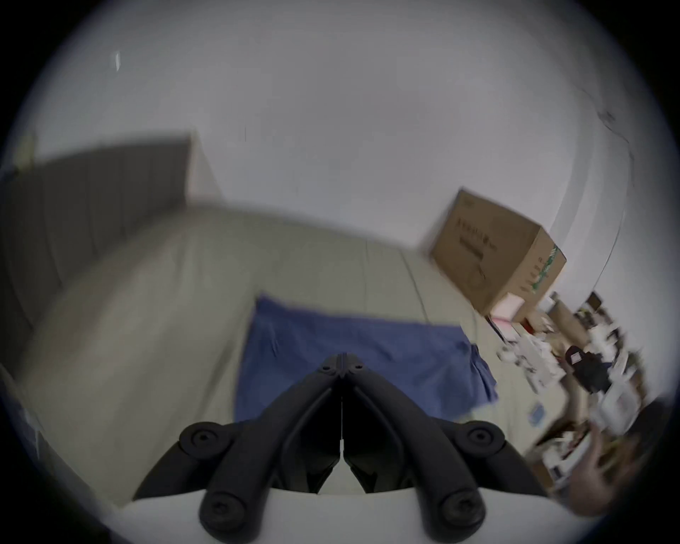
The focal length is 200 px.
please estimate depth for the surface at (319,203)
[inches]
It's about 39.5 inches away.
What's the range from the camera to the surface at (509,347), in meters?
I'd estimate 0.601 meters.
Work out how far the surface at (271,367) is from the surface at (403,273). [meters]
Somewhere around 0.671 meters.
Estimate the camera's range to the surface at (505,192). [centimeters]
Roughly 105.0 centimeters from the viewpoint.
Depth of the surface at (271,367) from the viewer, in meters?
I'd estimate 0.308 meters.
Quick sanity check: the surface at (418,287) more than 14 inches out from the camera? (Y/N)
Y
